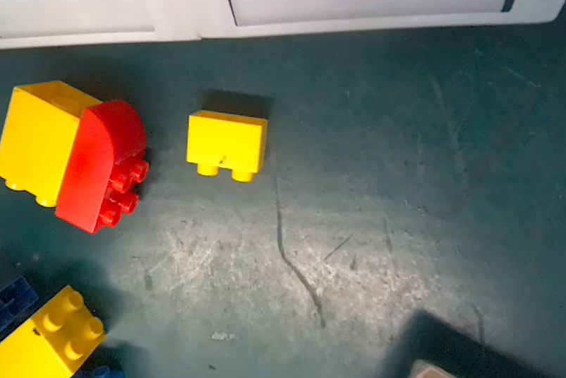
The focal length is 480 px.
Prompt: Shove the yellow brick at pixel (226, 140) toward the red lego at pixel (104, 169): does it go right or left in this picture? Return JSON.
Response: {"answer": "left"}

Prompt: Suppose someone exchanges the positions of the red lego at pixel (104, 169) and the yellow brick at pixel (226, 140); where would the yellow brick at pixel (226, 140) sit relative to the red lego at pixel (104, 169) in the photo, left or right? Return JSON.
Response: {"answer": "left"}

